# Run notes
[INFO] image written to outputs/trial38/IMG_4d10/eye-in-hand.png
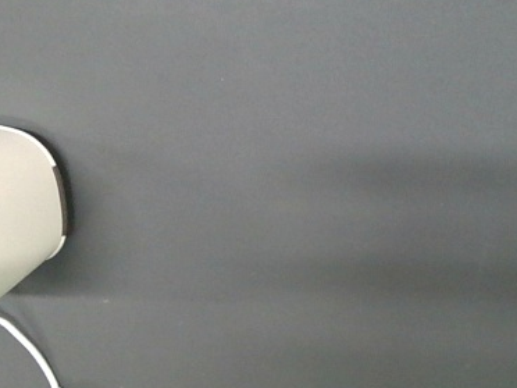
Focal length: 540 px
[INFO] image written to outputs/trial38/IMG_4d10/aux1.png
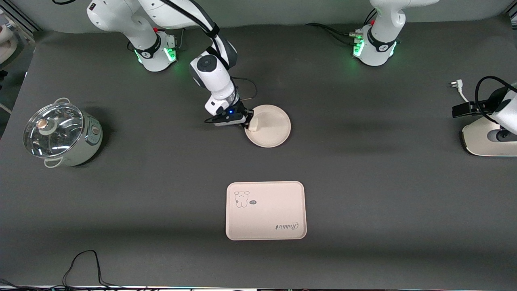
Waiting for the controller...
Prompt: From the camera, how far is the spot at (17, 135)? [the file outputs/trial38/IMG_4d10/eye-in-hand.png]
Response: About 0.496 meters

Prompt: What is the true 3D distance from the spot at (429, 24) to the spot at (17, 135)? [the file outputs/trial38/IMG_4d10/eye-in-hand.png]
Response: About 0.366 meters

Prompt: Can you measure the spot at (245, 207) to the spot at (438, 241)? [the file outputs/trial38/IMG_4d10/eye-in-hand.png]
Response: About 0.183 meters

